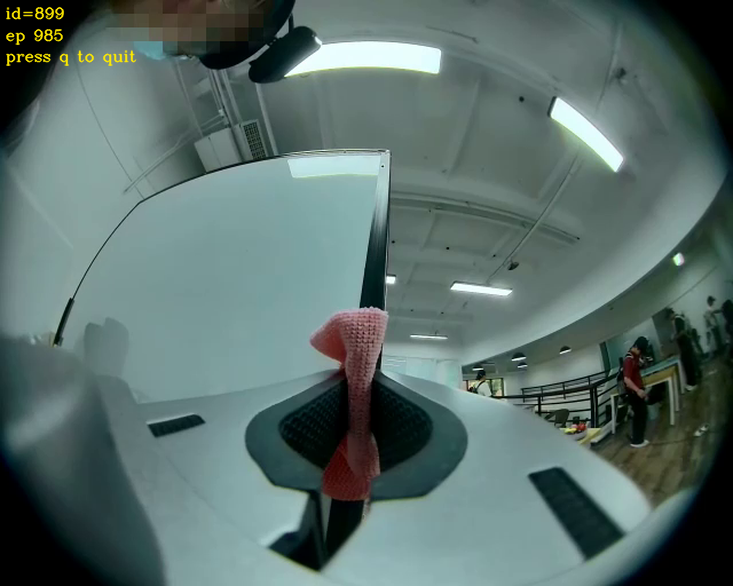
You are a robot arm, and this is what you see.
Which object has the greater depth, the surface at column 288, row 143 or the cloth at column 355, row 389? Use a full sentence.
Between the surface at column 288, row 143 and the cloth at column 355, row 389, the greater distance from the camera belongs to the surface at column 288, row 143.
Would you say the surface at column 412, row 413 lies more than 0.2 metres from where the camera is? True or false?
False.
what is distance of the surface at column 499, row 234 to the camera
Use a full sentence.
The distance between the lens and the surface at column 499, row 234 is 2.32 metres.
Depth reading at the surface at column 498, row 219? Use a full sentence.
In camera coordinates, the surface at column 498, row 219 has a depth of 1.94 metres.
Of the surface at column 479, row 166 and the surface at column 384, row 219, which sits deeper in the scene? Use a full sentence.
Depth comparison of the surface at column 479, row 166 and the surface at column 384, row 219: the farther is the surface at column 479, row 166.
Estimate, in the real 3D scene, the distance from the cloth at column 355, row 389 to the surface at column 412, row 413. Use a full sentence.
The distance of the cloth at column 355, row 389 from the surface at column 412, row 413 is about 0.03 metres.
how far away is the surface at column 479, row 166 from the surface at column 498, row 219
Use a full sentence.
The distance separating the surface at column 498, row 219 and the surface at column 479, row 166 is roughly 0.81 metres.
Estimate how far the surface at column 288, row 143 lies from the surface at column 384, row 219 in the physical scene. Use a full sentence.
The 3D distance between the surface at column 384, row 219 and the surface at column 288, row 143 comes to 2.25 metres.
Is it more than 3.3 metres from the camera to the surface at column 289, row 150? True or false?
False.
